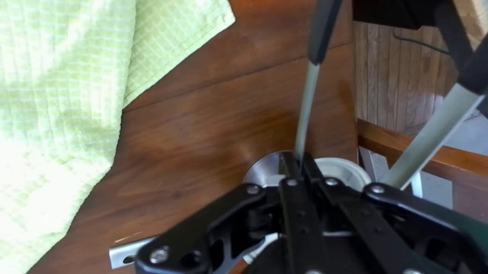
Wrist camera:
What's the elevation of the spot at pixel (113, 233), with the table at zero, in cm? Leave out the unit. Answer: 0.0
